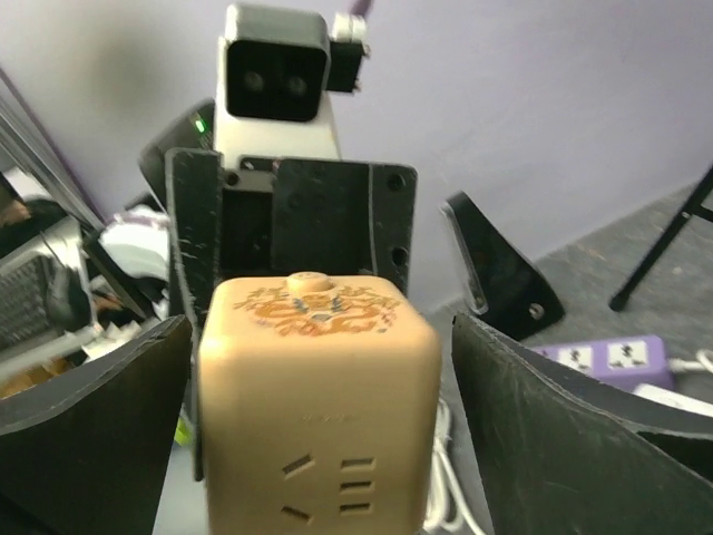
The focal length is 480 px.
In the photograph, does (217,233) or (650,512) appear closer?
(650,512)

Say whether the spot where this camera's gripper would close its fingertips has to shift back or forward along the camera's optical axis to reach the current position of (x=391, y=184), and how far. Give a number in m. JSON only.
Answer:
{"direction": "forward", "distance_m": 0.058}

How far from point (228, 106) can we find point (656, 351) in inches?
18.43

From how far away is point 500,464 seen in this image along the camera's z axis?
11.2 centimetres

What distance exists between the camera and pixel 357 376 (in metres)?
0.107

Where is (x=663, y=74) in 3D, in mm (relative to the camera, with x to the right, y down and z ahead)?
(427, -270, 696)

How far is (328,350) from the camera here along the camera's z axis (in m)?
0.105

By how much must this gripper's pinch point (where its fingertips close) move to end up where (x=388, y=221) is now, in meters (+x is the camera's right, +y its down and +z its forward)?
(0.024, -0.037, 0.052)

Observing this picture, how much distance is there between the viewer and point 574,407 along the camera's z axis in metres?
0.081

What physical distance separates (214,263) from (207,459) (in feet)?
0.276

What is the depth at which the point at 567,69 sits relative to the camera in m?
0.687

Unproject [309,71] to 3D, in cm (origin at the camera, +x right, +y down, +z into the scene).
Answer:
(-2.0, -8.2, 20.0)

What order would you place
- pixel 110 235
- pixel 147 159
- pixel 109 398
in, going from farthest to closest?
pixel 110 235 → pixel 147 159 → pixel 109 398

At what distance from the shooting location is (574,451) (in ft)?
0.262

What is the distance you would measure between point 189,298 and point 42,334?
73.4cm

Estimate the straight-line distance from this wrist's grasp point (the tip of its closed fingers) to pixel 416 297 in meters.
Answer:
0.704

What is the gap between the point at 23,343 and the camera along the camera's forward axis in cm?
76.5

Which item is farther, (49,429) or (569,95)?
(569,95)

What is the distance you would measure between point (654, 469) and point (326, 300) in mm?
81

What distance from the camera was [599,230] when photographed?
28.53 inches

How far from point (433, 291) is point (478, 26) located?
410 mm

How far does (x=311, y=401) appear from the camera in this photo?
0.106 meters

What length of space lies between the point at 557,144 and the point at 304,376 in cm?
73.2

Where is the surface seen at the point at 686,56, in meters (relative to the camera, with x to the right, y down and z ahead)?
(0.451, -0.290, 0.686)

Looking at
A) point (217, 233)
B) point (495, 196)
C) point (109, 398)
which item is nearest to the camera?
point (109, 398)

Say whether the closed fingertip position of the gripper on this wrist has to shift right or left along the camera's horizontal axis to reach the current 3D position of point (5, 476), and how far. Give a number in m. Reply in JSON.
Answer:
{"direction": "left", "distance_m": 0.035}

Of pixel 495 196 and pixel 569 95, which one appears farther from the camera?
pixel 495 196
